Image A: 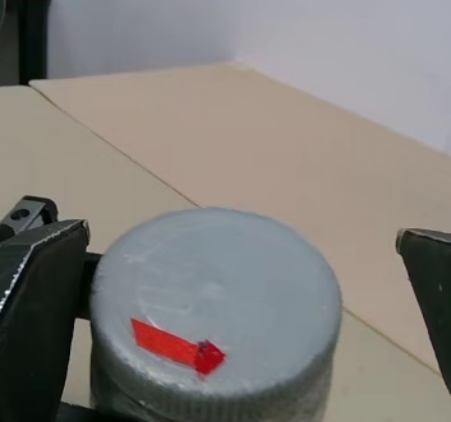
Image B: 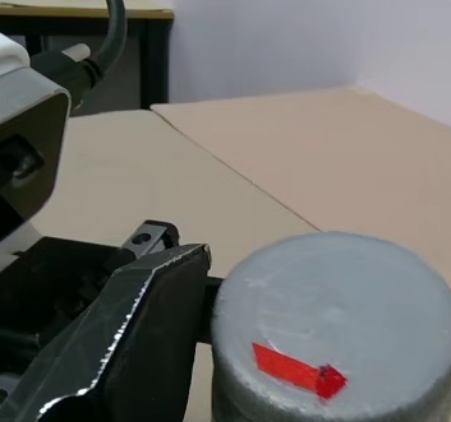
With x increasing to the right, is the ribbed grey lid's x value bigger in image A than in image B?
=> no
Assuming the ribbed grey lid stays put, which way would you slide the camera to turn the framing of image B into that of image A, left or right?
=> right
